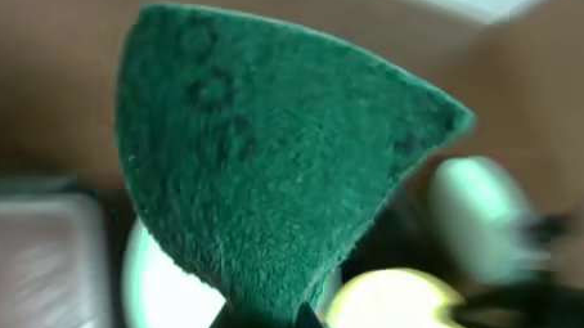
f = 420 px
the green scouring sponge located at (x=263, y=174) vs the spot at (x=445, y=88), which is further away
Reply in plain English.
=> The spot at (x=445, y=88) is the more distant one.
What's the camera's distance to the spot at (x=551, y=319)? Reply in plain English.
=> Somewhere near 361 millimeters.
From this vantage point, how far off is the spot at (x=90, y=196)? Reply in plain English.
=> Estimated at 288 millimeters.
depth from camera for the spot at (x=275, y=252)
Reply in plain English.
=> Its depth is about 84 millimeters.
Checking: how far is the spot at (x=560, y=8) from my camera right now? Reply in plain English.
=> 861 millimeters.
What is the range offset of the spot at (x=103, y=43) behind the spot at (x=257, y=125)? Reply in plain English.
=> The spot at (x=103, y=43) is farther by 273 millimeters.
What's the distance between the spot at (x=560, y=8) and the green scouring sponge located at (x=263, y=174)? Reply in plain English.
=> They're about 992 millimeters apart.
